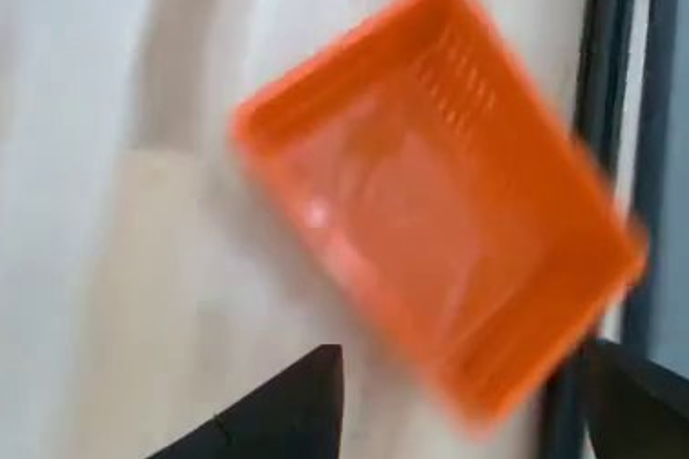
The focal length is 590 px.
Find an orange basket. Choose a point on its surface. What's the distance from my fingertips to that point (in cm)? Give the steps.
Where the fingertips would meet: at (460, 366), depth ≈ 10.9 cm
Orange basket: at (423, 170), depth ≈ 31.6 cm
Forward = object depth - fingertip depth = 31.6 - 10.9 = 20.7 cm
Right of the fingertips ≈ 0.1 cm
Down from the fingertips ≈ -7.0 cm
Distance = √(forward² + right² + down²) = √(20.7² + 0.1² + (-7.0)²) = 21.9 cm
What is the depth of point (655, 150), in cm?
49.0
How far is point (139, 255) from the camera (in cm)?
26.7
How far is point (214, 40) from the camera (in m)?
0.289
